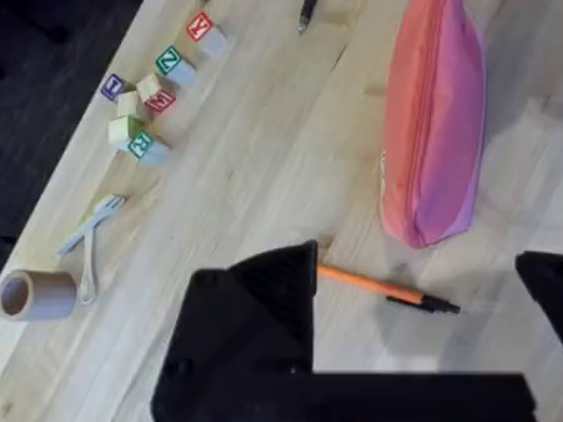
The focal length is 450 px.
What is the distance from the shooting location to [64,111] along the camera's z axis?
81.51 inches

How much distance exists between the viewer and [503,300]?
1.228ft

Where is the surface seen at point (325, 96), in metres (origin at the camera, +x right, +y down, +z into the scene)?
(0.048, -0.123, 0.487)

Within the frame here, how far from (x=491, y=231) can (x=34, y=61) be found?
236.8 cm

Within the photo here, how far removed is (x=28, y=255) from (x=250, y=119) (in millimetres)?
363

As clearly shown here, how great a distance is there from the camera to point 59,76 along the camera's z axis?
2.122 metres

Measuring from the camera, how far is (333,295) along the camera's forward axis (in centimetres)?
44.1

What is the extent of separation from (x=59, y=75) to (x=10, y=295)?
183.6 cm

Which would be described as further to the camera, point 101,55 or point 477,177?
point 101,55

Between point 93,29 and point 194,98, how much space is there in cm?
181.2

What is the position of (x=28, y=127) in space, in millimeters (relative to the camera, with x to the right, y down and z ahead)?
(-1136, -374, 2151)

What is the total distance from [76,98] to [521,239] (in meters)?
2.063

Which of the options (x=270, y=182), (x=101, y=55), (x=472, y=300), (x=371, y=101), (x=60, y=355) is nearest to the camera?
(x=472, y=300)

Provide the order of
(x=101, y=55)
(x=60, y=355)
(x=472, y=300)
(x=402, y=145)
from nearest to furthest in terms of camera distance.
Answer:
(x=402, y=145) → (x=472, y=300) → (x=60, y=355) → (x=101, y=55)

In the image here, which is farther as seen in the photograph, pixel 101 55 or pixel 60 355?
pixel 101 55

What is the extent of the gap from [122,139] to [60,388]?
1.019 feet

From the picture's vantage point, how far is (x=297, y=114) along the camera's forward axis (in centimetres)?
49.8

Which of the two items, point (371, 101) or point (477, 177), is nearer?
point (477, 177)

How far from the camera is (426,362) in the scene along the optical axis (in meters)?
0.393

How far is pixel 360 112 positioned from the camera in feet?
1.528

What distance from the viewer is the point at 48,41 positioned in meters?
2.199

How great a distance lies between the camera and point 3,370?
62.0cm

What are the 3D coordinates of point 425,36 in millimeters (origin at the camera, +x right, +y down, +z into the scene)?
(116, -140, 358)
